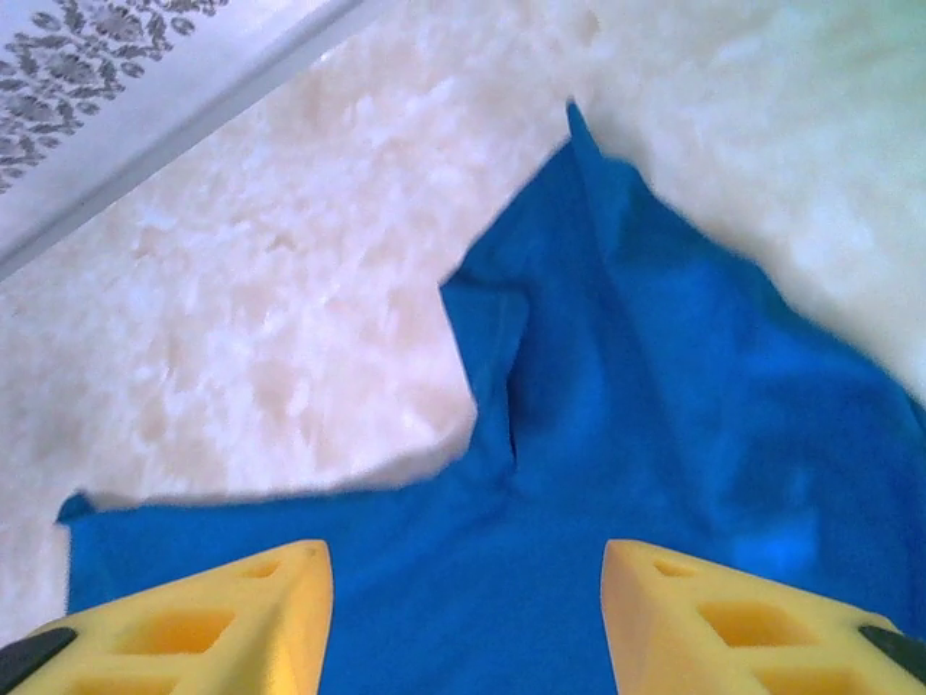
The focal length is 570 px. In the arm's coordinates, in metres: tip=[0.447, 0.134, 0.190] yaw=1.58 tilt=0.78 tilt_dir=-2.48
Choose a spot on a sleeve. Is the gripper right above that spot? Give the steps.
Sleeve: pixel (579, 290)
Spot straight below the gripper: (670, 487)
Gap right in the image: about -0.035 m
Gap up in the image: about 0.087 m
Image right, in the arm's axes = (cos(yaw), sin(yaw)) = (cos(1.58), sin(1.58)) = (-0.009, 1.000)
Image up, in the arm's axes = (-sin(yaw), cos(yaw)) = (-1.000, -0.009)
Move = gap right * image right + gap up * image up = -0.035 * (-0.009, 1.000) + 0.087 * (-1.000, -0.009) = (-0.087, -0.036) m
New position = tip + move = (0.447, 0.134) + (-0.087, -0.036) = (0.360, 0.098) m
Distance to move = sqrt((-0.087)^2 + (-0.036)^2) = 0.094 m
Lined up (within 0.02 m)? 0.094 >= 0.02, so no
